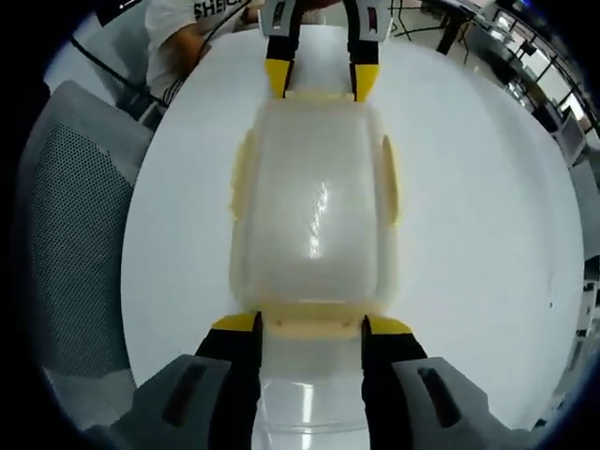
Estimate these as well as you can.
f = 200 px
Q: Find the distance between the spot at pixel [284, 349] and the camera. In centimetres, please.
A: 11.8 cm.
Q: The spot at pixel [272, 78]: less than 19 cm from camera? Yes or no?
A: Yes.
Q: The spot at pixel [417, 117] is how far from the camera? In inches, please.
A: 6.4 in.
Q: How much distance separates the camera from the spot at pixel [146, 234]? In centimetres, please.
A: 13.9 cm.
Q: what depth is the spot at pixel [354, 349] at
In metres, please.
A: 0.118 m.
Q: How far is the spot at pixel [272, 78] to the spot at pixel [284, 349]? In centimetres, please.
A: 21.4 cm.
